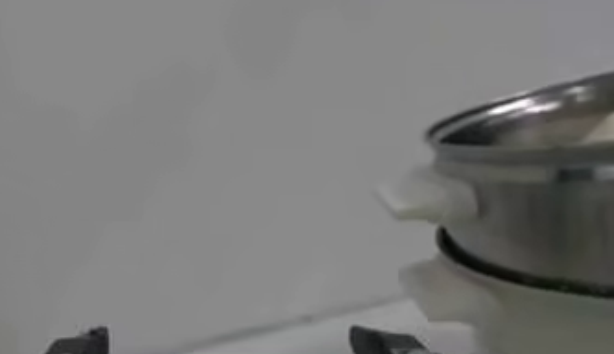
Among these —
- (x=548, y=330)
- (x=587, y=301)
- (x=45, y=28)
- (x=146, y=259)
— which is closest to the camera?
(x=587, y=301)

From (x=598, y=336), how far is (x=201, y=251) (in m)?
0.452

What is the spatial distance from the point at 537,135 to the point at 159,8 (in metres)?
0.382

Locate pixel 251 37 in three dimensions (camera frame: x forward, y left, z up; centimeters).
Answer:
(65.0, 6.1, 14.8)

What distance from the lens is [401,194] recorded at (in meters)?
0.372

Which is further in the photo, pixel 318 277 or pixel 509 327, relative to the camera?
pixel 318 277

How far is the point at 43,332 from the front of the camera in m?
0.662

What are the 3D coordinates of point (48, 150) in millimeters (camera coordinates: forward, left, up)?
(628, 283, 30)

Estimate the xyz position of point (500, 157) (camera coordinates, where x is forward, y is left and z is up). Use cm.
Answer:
(31.9, -9.3, 0.9)

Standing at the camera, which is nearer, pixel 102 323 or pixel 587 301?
pixel 587 301

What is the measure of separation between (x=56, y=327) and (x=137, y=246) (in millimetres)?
138

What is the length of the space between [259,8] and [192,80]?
103 millimetres

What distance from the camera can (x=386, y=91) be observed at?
2.259 feet

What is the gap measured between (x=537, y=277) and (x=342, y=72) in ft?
1.297

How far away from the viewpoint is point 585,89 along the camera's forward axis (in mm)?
500

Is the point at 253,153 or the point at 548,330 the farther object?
the point at 253,153

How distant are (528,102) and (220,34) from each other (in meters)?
0.312

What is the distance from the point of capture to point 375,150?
27.48 inches

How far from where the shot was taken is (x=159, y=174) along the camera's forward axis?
65.7 cm

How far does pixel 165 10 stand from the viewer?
62.8 cm

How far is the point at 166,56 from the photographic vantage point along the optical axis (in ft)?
2.088

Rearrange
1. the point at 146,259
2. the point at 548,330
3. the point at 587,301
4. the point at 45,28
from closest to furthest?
the point at 587,301 < the point at 548,330 < the point at 45,28 < the point at 146,259

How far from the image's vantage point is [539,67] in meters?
0.716
